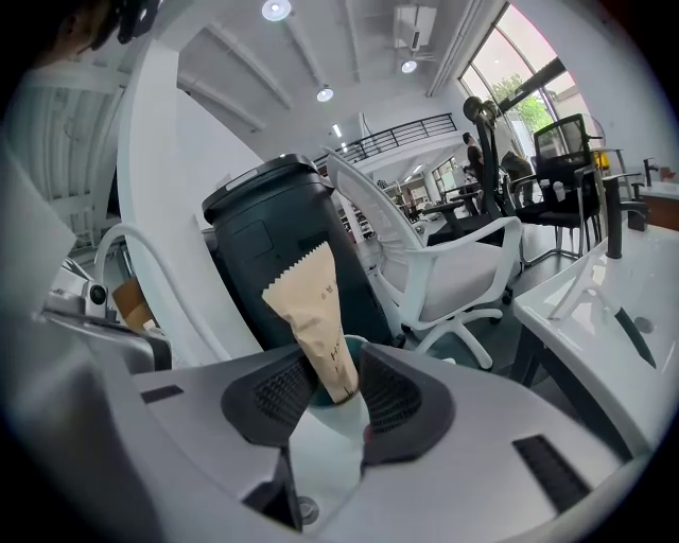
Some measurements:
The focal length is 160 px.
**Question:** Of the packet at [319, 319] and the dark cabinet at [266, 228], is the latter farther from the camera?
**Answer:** Yes.

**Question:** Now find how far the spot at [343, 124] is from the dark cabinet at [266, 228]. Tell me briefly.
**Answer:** About 5937 millimetres.

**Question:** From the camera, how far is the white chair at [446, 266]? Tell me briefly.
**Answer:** 385 millimetres from the camera.

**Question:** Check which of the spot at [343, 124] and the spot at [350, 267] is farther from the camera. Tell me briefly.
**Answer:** I'd go with the spot at [343, 124].

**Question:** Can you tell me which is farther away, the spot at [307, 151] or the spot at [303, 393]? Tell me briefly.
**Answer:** The spot at [307, 151], by depth.

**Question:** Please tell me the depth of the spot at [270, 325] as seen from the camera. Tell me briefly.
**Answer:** I'd say 621 millimetres.

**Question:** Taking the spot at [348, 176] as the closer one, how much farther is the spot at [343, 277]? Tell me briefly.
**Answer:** The gap is 256 millimetres.

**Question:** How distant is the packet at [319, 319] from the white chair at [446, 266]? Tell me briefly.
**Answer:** Approximately 427 millimetres.

